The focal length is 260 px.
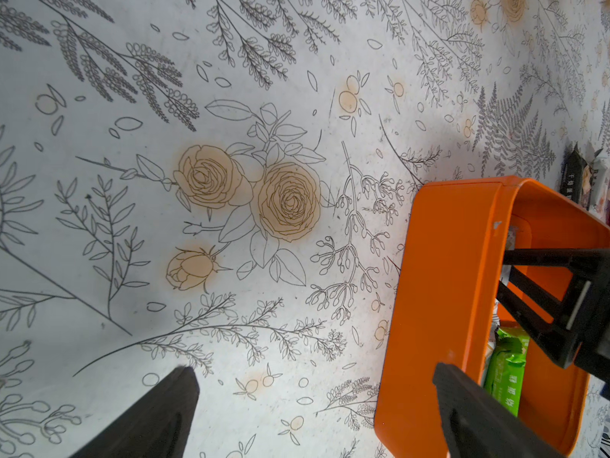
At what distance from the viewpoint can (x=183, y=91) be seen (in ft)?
0.37

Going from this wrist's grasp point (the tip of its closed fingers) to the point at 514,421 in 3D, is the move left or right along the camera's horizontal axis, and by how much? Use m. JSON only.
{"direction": "right", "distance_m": 0.051}

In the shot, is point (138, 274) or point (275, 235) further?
point (275, 235)

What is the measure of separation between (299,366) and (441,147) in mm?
177

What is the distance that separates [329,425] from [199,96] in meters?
0.19

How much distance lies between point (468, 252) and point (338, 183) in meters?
0.08

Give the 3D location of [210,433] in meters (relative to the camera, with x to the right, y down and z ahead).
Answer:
(-0.047, 0.096, 0.130)

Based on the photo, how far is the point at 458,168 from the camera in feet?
0.68

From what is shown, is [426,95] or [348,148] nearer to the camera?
[348,148]

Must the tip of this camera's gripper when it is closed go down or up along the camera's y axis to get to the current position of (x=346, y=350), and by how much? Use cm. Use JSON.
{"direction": "down", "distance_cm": 2.3}

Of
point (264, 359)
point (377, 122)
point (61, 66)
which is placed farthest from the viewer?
point (377, 122)

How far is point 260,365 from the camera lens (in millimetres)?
139

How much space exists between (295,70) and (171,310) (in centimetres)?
12.6

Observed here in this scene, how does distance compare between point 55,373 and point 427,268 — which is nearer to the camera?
point 55,373

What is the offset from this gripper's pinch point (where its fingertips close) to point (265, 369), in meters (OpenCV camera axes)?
(-0.023, 0.021, 0.046)

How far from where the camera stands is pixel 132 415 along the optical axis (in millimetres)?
70

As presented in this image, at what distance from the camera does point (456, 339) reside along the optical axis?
0.14 metres

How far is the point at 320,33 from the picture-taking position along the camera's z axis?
0.14 m

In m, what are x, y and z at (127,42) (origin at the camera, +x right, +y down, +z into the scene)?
(-0.069, -0.068, 0.102)

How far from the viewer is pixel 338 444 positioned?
170mm

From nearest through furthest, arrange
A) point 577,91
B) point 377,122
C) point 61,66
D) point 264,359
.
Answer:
point 61,66 → point 264,359 → point 377,122 → point 577,91

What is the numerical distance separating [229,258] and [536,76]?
330mm

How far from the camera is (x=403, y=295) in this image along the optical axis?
0.584 feet

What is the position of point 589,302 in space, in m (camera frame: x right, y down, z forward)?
(0.173, 0.041, 0.152)

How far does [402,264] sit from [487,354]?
0.368 feet

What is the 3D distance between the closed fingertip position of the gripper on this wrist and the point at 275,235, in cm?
6.6

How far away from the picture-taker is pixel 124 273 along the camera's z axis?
0.353 ft
